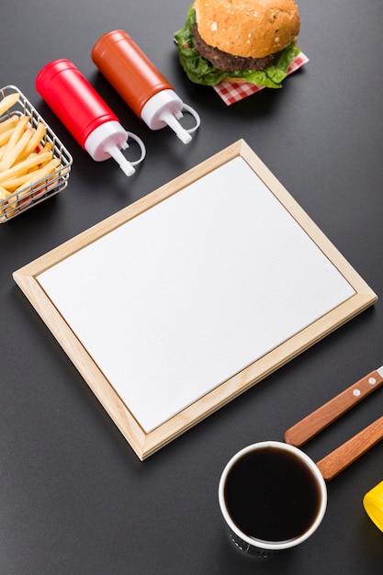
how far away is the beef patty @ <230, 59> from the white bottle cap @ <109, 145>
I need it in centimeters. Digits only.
17.9

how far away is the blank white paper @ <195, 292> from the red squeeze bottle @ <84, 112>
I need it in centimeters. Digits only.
24.2

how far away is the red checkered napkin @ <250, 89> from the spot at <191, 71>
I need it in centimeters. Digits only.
7.5

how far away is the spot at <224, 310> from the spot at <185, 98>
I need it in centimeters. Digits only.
29.1

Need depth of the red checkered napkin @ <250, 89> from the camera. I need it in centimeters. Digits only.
149.4

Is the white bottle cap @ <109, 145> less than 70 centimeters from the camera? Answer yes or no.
No.

